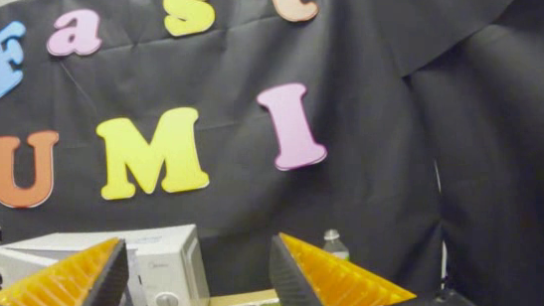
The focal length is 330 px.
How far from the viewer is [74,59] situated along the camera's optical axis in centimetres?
92.2

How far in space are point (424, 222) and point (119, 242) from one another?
1060 mm

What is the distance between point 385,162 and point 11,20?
1550mm

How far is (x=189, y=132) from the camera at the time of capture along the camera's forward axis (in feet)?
3.150

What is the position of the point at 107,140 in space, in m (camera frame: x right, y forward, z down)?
(-0.511, 0.909, -0.036)

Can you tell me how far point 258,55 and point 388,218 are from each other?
737 millimetres

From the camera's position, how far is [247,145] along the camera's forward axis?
3.145 ft

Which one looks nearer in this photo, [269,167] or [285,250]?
[285,250]

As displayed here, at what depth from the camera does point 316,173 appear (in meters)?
0.976

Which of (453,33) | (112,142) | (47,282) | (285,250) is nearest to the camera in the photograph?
(47,282)

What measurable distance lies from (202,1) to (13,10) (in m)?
0.831

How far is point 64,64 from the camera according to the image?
91.1cm

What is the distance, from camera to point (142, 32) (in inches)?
38.88

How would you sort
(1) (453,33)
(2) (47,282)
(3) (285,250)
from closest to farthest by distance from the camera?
(2) (47,282)
(3) (285,250)
(1) (453,33)

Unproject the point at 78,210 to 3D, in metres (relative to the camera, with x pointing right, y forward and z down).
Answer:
(-0.590, 0.856, 0.224)

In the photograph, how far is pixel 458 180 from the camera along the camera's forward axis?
2.793 ft

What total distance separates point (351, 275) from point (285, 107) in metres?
0.892

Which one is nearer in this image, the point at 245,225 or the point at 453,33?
the point at 453,33

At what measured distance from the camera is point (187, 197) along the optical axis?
0.921 m

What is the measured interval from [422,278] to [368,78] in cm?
81.9

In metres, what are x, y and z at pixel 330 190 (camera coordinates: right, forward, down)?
(0.184, 0.973, 0.131)

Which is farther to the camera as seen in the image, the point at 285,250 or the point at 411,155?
the point at 411,155

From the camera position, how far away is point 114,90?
36.98 inches
